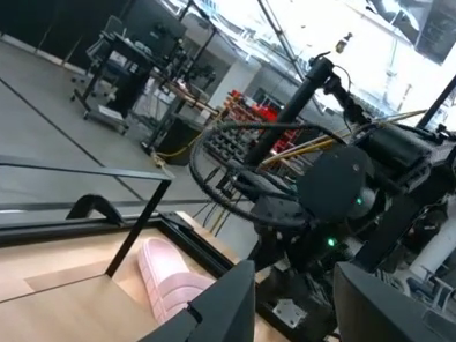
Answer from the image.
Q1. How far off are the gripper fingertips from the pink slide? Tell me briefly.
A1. Roughly 17.6 inches.

